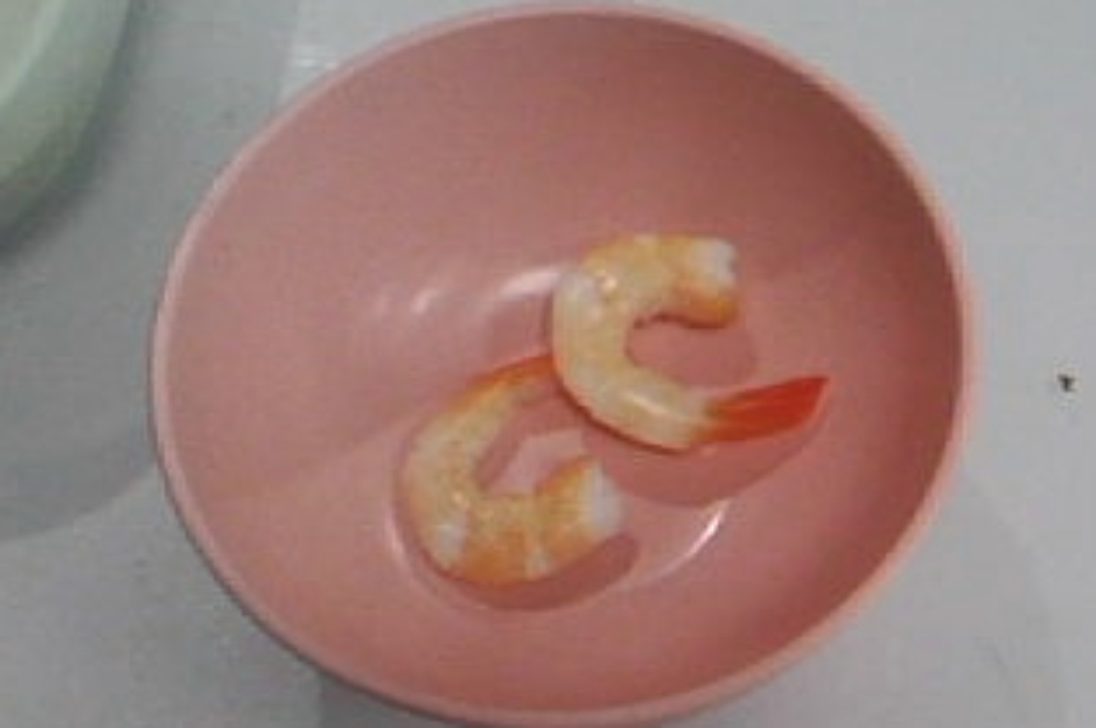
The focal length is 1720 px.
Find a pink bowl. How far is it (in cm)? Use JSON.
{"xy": [376, 250], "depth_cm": 31.7}
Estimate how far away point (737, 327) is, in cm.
33.2
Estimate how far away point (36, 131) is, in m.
0.314
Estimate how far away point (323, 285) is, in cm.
31.3
